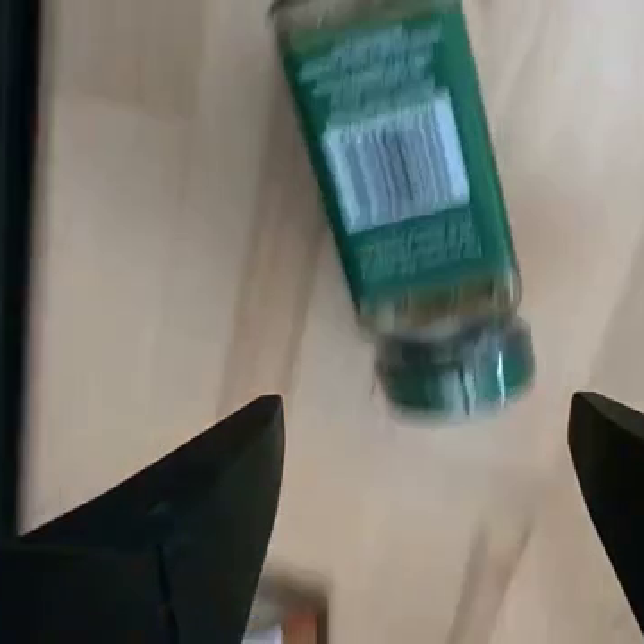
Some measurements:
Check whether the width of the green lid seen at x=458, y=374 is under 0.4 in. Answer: No
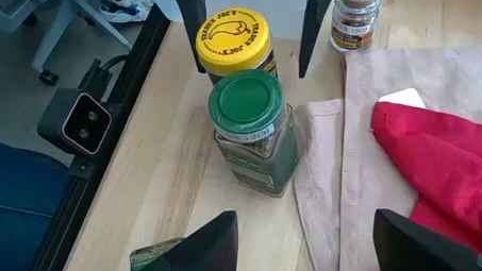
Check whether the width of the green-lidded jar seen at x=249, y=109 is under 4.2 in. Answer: Yes
